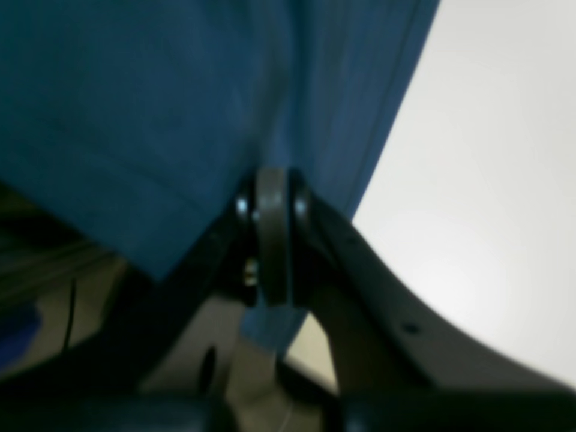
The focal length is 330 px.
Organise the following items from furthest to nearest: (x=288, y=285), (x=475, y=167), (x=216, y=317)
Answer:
(x=475, y=167), (x=288, y=285), (x=216, y=317)

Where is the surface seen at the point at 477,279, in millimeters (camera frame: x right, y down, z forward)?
(84, 28, 146)

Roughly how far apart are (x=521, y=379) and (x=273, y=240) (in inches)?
2.49

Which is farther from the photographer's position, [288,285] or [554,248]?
[554,248]

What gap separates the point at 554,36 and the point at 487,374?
0.150 meters

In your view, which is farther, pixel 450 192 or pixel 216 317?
pixel 450 192

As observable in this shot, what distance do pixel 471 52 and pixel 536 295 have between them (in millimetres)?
111

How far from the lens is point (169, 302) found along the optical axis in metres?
0.063

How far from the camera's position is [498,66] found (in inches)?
5.25

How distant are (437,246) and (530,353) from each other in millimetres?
72

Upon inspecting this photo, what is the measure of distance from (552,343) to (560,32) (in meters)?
0.137

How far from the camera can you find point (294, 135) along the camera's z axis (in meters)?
0.128

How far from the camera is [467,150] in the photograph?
138 mm

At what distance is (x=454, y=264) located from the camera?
0.472 ft

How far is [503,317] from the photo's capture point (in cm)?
15.0

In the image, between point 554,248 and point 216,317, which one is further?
point 554,248

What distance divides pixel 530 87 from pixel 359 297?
131 mm

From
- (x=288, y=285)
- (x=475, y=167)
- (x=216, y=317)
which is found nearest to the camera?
(x=216, y=317)

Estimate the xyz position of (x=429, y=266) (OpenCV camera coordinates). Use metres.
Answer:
(0.061, 0.022, 0.143)

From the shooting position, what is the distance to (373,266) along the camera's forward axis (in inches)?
2.90

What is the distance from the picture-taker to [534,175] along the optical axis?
142 mm

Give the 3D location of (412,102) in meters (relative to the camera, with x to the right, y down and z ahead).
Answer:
(0.051, -0.046, 0.134)

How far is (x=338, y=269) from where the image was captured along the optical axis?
0.247 ft
